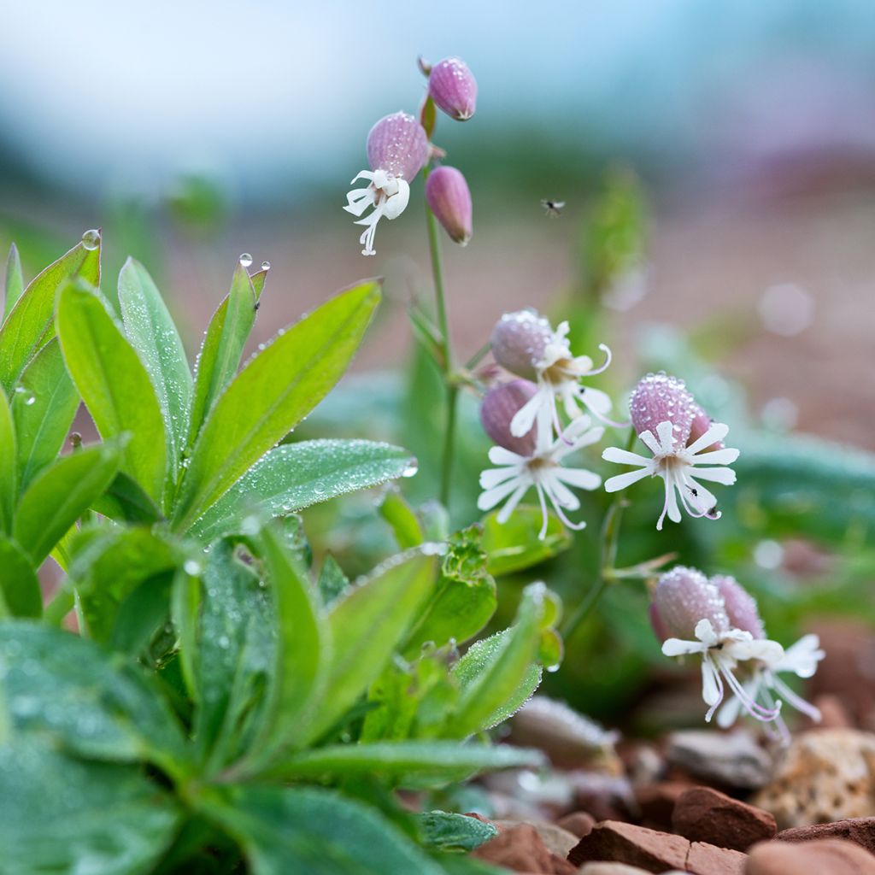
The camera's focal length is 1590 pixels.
<question>Jaw opening for the lance-shaped leaf at pixel column 274, row 397? [cm] Number only.</question>
<answer>1</answer>
<question>How far does the flower cluster at pixel column 412, row 155 extend at its longest? [cm] Number only.</question>
<answer>3</answer>
<question>Check whether the width of the flower cluster at pixel column 412, row 155 is under 3 cm.</question>
<answer>Yes.</answer>
<question>Need the closer of the green stem at pixel column 443, row 355 and the drooping flower at pixel column 767, row 666 to the camera.</question>
<answer>drooping flower</answer>
<question>Ignoring perspective, which is bigger, the stone at pixel column 720, row 819 or the lance-shaped leaf at pixel column 274, row 397?</question>
<answer>lance-shaped leaf</answer>
<question>Camera-to-lance-shaped leaf at pixel column 274, row 397 range? [cm] Number only.</question>
<answer>20</answer>
<question>Depth of the stone at pixel column 720, row 819 from the viewer? [cm] Number only.</question>
<answer>22</answer>
